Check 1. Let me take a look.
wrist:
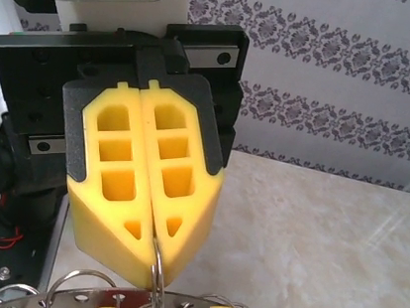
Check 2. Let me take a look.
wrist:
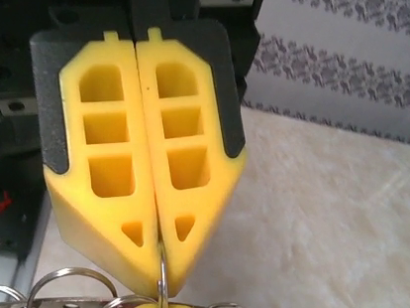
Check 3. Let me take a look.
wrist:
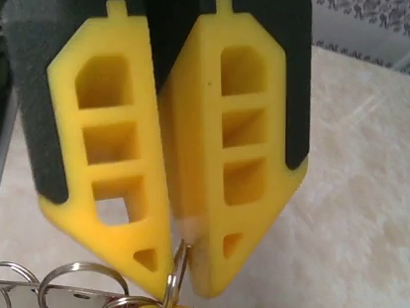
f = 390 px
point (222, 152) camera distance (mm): 84
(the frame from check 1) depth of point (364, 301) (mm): 552
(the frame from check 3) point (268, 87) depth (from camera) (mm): 85
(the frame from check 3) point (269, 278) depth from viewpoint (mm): 431
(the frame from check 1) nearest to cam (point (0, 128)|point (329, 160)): point (0, 128)
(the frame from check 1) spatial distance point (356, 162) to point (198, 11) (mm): 473
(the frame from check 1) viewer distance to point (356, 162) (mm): 868
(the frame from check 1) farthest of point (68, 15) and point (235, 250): point (235, 250)
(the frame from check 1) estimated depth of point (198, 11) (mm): 641
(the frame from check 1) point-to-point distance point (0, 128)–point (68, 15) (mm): 254
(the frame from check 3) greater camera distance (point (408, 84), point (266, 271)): point (408, 84)
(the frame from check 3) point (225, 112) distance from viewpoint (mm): 83
